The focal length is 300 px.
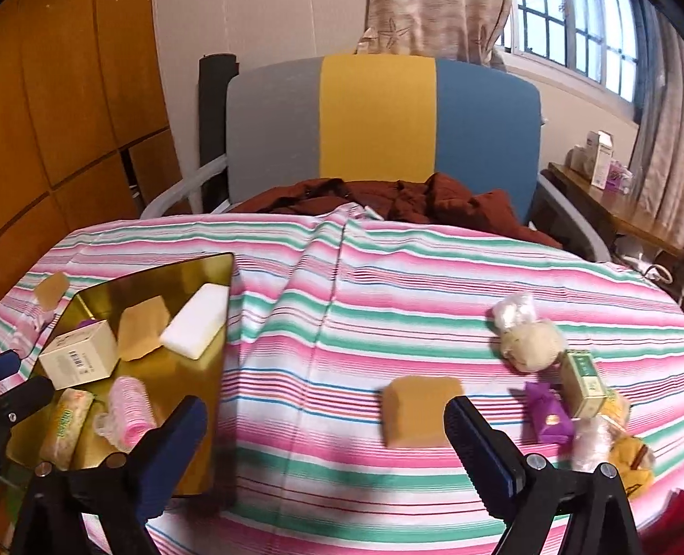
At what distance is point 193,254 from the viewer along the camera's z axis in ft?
1.415

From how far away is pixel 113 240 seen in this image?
53.1 cm

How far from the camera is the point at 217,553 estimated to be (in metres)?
0.126

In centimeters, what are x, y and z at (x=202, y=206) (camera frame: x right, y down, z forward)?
(-61.8, -33.7, 120.9)

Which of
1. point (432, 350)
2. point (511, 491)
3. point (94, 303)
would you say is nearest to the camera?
point (511, 491)

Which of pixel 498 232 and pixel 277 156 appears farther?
pixel 277 156

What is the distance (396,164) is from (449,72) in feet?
1.255

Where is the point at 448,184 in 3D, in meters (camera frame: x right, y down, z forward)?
(0.279, -0.250, 0.723)

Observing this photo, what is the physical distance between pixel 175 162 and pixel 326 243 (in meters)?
1.346

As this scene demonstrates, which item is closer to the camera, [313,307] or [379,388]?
[379,388]

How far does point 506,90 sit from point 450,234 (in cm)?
71.7

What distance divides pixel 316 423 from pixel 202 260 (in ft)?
0.760

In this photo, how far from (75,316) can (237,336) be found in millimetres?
273

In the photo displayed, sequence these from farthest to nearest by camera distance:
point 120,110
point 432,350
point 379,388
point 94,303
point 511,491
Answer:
point 120,110, point 94,303, point 432,350, point 379,388, point 511,491

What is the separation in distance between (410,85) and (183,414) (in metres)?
0.995

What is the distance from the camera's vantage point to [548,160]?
0.994 metres

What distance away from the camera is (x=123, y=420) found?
171mm

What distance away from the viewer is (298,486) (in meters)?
0.173

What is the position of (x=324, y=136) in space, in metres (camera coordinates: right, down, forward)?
(-0.051, -0.465, 0.898)

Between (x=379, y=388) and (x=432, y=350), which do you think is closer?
(x=379, y=388)

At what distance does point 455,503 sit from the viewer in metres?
0.160

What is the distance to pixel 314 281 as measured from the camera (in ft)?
1.162

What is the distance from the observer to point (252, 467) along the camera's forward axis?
0.602 feet
